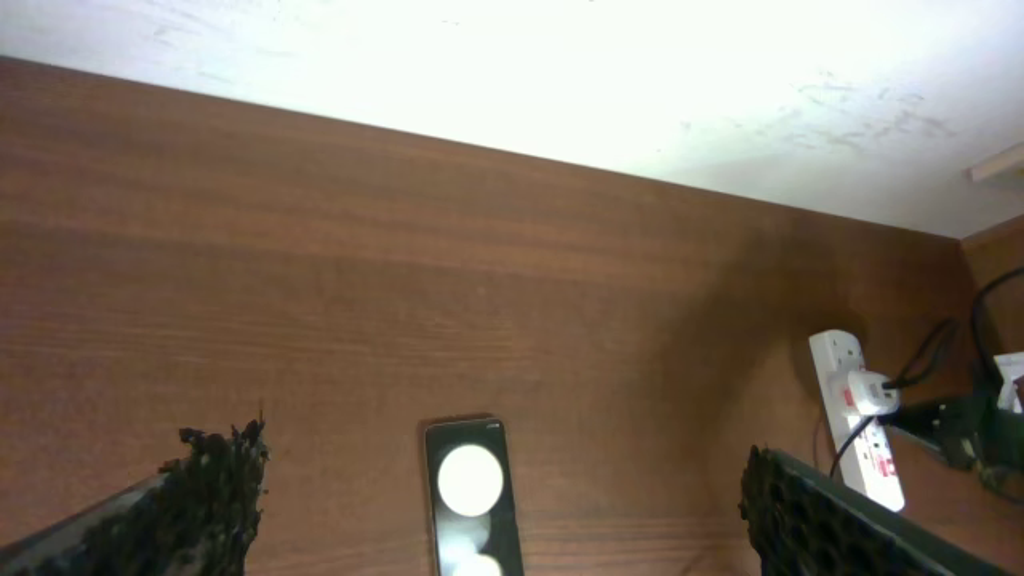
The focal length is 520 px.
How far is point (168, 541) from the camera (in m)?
0.072
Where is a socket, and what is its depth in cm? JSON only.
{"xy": [866, 464], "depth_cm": 57.7}
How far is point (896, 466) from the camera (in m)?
0.629
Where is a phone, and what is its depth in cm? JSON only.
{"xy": [477, 551], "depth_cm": 41.8}
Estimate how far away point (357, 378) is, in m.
0.438
